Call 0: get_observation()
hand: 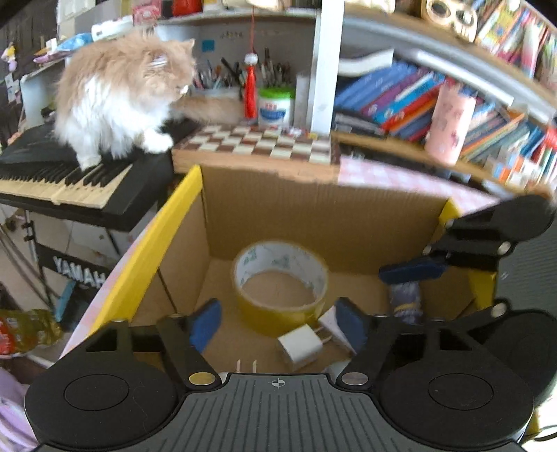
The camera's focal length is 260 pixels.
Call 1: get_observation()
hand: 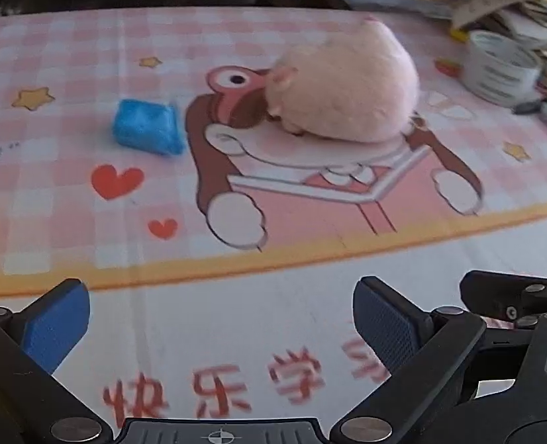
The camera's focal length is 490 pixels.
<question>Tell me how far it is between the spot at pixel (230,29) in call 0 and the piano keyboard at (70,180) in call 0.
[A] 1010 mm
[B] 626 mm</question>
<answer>[B] 626 mm</answer>
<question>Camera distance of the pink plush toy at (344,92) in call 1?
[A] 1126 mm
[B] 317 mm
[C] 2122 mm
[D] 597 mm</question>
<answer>[B] 317 mm</answer>
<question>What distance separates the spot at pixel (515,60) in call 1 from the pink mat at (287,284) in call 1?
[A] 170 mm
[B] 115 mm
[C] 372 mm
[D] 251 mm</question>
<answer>[C] 372 mm</answer>
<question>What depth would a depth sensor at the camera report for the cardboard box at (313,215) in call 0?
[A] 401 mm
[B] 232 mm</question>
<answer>[B] 232 mm</answer>
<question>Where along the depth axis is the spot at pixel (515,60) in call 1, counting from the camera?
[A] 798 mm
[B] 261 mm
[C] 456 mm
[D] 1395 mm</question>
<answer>[C] 456 mm</answer>
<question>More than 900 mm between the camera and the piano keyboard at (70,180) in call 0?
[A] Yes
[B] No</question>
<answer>[B] No</answer>
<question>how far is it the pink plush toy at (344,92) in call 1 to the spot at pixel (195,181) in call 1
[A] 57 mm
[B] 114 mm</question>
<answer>[B] 114 mm</answer>
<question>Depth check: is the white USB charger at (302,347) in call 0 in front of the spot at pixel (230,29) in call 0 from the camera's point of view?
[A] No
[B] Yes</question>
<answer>[B] Yes</answer>
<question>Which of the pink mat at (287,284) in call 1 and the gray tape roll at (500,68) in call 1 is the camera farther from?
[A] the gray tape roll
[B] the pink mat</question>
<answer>[A] the gray tape roll</answer>
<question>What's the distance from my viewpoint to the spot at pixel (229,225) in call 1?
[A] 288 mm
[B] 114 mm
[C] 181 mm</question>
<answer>[A] 288 mm</answer>
